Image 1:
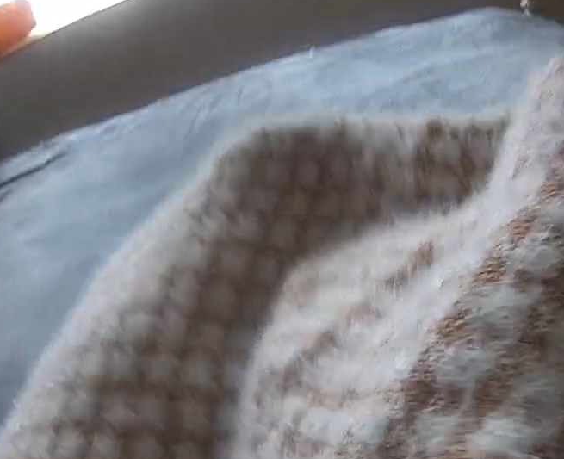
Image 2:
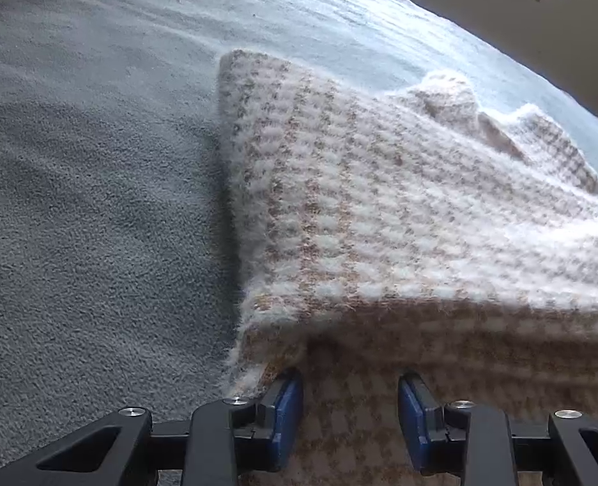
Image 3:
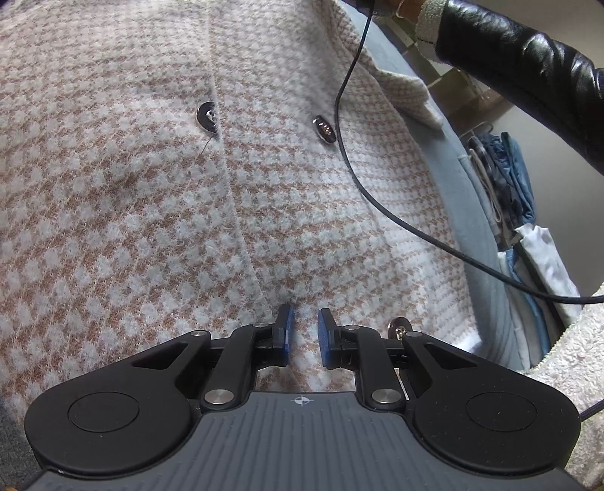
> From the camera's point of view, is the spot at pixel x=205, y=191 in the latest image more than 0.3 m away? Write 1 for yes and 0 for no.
0
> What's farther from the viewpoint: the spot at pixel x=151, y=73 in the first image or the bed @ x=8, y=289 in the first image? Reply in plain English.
Probably the spot at pixel x=151, y=73 in the first image.
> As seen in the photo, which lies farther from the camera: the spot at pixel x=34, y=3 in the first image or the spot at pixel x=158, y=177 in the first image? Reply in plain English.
The spot at pixel x=34, y=3 in the first image is the more distant one.
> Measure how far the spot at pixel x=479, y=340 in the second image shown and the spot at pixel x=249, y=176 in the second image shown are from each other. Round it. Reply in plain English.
0.11 m or so.
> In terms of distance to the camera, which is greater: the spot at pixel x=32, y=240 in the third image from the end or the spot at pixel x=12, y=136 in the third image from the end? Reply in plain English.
Probably the spot at pixel x=12, y=136 in the third image from the end.
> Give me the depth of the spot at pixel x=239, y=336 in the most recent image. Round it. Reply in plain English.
I'd estimate 0.10 m.
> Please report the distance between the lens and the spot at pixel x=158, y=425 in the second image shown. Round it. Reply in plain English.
Roughly 0.10 m.
